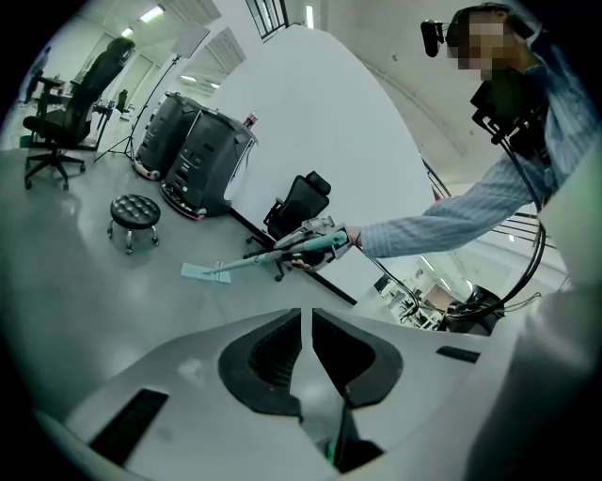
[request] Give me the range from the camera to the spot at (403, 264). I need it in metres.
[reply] approx. 4.9 m
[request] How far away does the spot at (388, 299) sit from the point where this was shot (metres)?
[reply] approx. 5.3 m
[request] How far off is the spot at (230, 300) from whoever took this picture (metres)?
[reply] approx. 0.9 m
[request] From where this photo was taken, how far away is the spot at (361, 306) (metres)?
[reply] approx. 2.4 m
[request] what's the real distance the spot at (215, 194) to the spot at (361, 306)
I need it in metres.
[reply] approx. 2.8 m
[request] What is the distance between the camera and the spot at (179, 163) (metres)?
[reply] approx. 1.0 m
